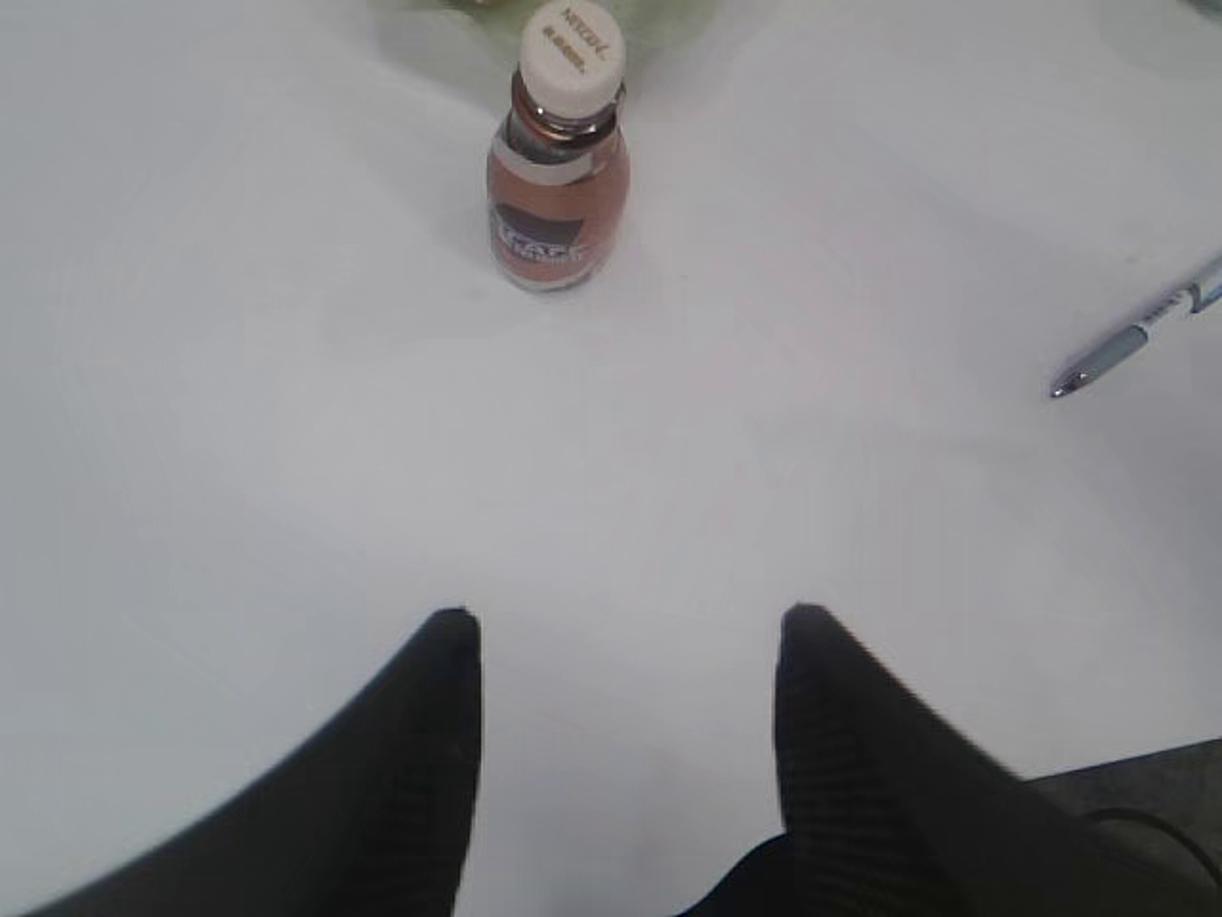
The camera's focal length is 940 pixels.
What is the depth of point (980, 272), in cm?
46.6
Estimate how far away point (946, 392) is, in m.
0.455
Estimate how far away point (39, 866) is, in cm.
38.4
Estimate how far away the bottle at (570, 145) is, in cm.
35.1
